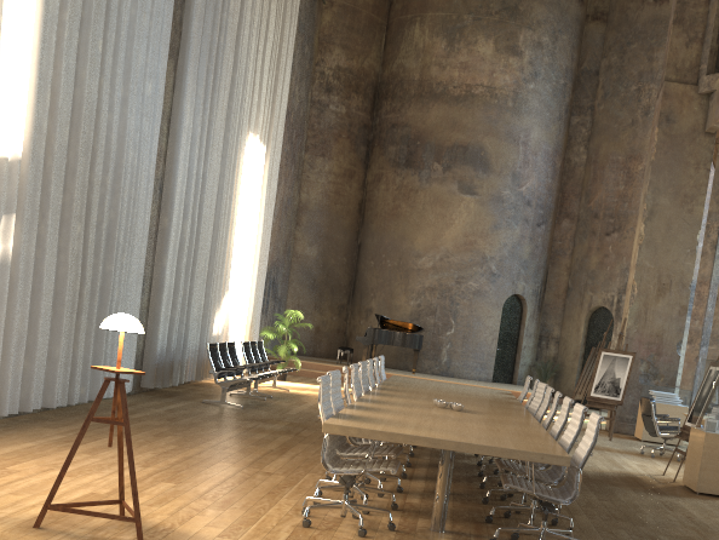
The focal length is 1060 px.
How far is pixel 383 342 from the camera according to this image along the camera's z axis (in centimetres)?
2478

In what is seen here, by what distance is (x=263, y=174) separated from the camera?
21.4 meters

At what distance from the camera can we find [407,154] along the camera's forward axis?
88.6 ft

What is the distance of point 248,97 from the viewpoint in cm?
1929

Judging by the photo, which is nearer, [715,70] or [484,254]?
[715,70]

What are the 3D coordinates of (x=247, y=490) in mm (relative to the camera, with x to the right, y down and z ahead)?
(-880, 1713, 8255)

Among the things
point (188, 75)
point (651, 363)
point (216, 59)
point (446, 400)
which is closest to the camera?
point (446, 400)

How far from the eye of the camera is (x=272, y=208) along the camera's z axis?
22665 millimetres

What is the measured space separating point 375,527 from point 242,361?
1407cm

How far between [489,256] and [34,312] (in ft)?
55.5

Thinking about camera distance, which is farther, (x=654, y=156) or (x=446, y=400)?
(x=654, y=156)

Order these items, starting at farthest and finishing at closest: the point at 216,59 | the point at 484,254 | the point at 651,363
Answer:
the point at 484,254 > the point at 651,363 > the point at 216,59

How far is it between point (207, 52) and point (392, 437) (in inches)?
412

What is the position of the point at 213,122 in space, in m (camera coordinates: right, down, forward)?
(-2.16, -2.15, 16.82)

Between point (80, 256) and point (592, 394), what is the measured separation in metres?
9.54

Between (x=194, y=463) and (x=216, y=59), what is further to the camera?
(x=216, y=59)

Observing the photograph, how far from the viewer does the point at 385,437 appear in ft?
22.0

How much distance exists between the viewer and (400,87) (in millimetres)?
27466

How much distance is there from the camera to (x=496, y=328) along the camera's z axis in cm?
2649

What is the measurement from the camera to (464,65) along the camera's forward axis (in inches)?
1047

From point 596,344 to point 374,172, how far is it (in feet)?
23.4

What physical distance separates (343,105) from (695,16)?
33.0 ft

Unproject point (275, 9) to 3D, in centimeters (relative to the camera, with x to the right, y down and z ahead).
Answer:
(-148, -467, 2065)
